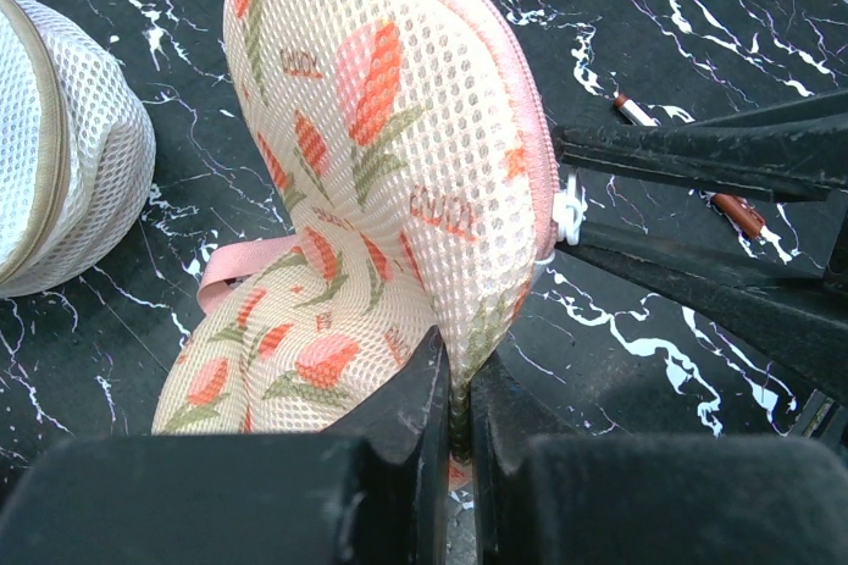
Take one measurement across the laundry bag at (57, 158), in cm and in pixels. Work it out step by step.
Actual size ≈ 14.1 cm
Opposite edges: (57, 14), (57, 283)
Apparent size = 283 − 14 = 269 px
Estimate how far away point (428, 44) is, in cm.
10.5
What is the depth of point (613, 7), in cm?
42.1
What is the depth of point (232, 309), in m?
0.190
